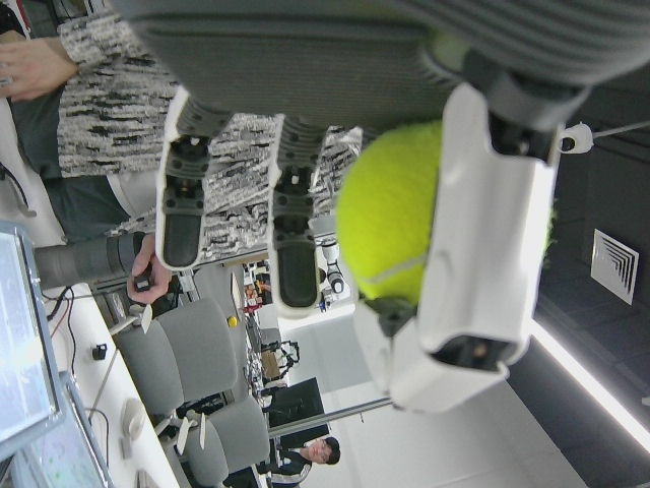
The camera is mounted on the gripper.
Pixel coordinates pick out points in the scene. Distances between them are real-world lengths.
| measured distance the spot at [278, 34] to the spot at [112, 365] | 108 centimeters |
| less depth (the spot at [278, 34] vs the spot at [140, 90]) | the spot at [278, 34] |
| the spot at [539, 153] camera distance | 7 centimeters |
